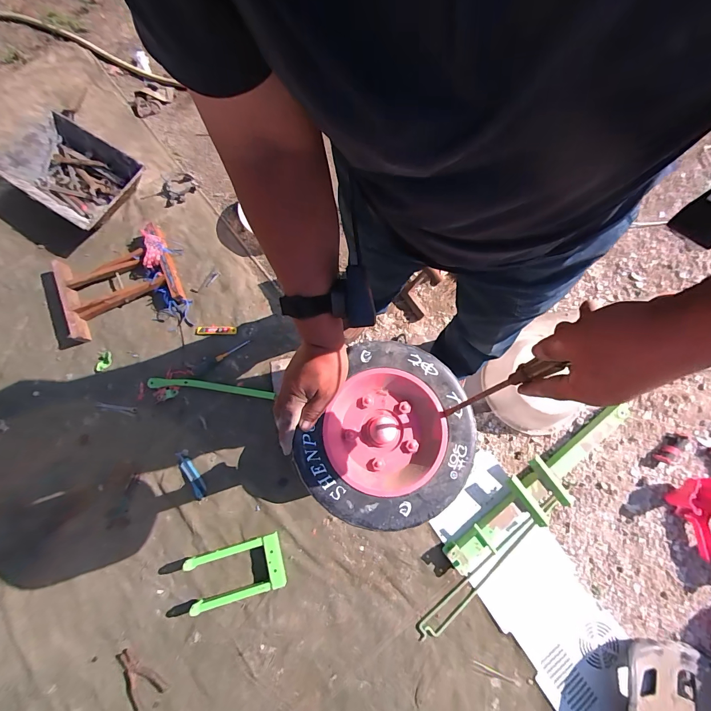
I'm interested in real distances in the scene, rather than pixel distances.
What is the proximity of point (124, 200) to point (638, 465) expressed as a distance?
1.956 meters

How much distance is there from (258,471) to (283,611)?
15.90 inches

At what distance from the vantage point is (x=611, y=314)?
255mm

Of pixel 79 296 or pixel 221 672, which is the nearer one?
pixel 221 672

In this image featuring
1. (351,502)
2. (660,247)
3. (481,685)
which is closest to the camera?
(351,502)

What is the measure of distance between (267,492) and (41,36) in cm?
189.8

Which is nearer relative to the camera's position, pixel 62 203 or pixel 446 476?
pixel 446 476

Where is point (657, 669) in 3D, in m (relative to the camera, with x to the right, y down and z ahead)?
(0.821, 0.852, 0.942)

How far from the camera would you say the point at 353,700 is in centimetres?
94.8

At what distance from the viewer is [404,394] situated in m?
0.487

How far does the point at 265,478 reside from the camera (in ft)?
3.625

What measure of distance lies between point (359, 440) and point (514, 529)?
33.43 inches

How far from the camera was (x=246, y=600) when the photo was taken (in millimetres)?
1017

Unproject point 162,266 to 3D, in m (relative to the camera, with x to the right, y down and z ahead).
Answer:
(-0.660, -0.305, 1.185)

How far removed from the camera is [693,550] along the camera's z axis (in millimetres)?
1049

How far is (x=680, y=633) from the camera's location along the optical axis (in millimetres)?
984

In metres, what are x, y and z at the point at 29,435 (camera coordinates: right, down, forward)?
(-0.993, 0.244, 1.057)

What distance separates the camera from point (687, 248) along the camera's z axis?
129.7 centimetres

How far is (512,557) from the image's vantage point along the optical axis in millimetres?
1046

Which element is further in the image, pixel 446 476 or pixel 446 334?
pixel 446 334

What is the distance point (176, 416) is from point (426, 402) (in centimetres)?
95.9

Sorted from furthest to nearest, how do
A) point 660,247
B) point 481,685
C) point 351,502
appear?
point 660,247 > point 481,685 > point 351,502

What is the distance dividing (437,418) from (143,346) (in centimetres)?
111.9
